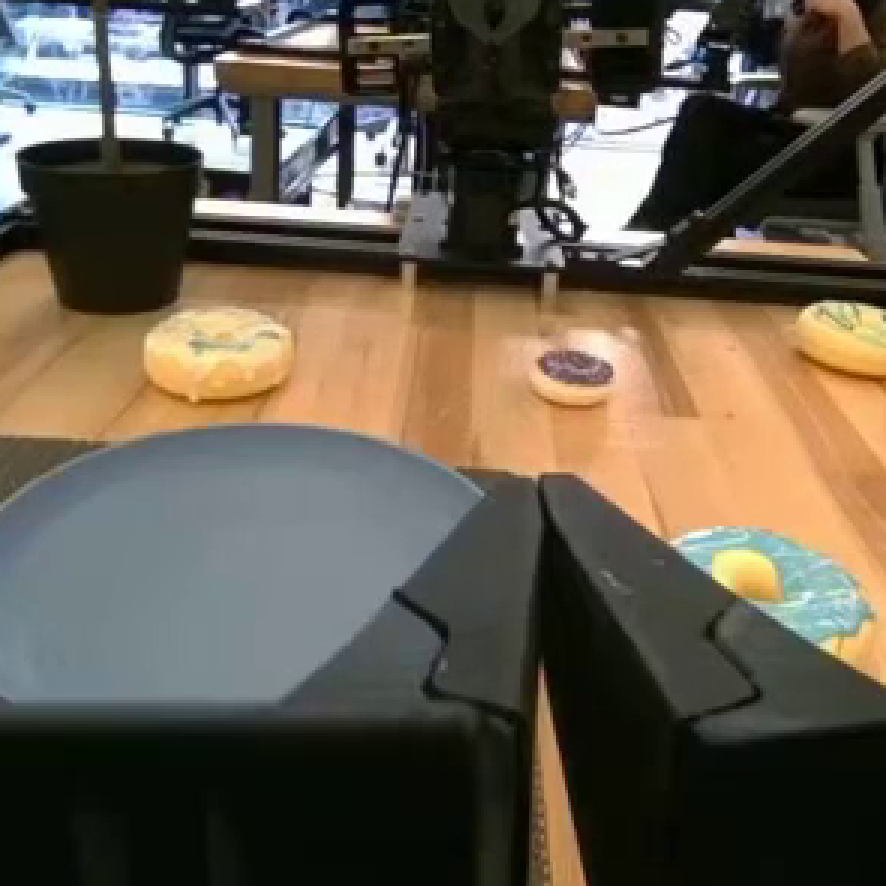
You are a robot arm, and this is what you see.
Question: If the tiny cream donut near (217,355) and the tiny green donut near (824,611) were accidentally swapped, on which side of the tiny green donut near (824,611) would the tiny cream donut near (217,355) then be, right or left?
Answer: right

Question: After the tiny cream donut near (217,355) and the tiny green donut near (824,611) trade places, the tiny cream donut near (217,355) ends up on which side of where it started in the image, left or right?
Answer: right

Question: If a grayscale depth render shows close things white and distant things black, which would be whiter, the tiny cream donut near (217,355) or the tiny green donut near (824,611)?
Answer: the tiny green donut

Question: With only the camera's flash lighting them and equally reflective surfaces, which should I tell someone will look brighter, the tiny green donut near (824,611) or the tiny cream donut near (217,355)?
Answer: the tiny green donut

